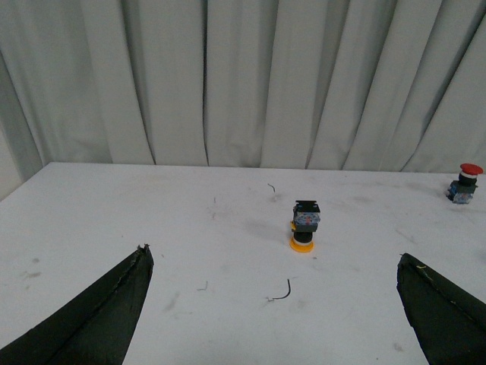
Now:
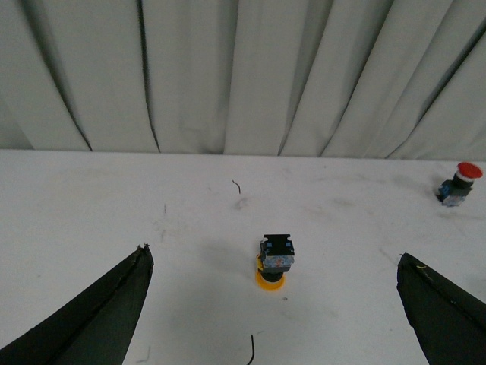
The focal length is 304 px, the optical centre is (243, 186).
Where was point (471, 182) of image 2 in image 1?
[474, 179]
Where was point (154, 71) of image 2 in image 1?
[211, 97]
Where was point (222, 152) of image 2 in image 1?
[259, 166]
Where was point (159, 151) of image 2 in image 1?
[208, 165]
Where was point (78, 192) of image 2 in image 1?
[147, 189]
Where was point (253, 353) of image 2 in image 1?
[289, 289]
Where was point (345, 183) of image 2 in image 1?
[363, 187]
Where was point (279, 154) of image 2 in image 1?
[306, 167]
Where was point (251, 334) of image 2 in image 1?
[287, 278]
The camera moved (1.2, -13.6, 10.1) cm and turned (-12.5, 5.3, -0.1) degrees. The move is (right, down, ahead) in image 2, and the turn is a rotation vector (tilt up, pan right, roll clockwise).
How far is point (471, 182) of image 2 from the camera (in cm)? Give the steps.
Same point in image 1: (474, 179)
Lens distortion: small
Corrected for the turn = (474, 179) rotated by (12.5, -5.3, 0.1) degrees = (438, 114)
Disparity in y = 114 - 182 = -68 px
Pixels from centre = 114 - 186 = -72 px
Depth = (focal length * move down - pixels from centre * move ahead) / disparity = (304 * (-13.6) - (-72) * 10.1) / (-68) = (-4134.4 - (-727.2)) / (-68) = -3407.2 / (-68) = 50.1 cm
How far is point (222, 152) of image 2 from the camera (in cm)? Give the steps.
Same point in image 1: (259, 166)
Lens distortion: small
Corrected for the turn = (259, 166) rotated by (12.5, -5.3, 0.1) degrees = (231, 97)
Disparity in y = 97 - 152 = -55 px
Pixels from centre = 97 - 186 = -89 px
Depth = (focal length * move down - pixels from centre * move ahead) / disparity = (304 * (-13.6) - (-89) * 10.1) / (-55) = (-4134.4 - (-898.9)) / (-55) = -3235.5 / (-55) = 58.8 cm
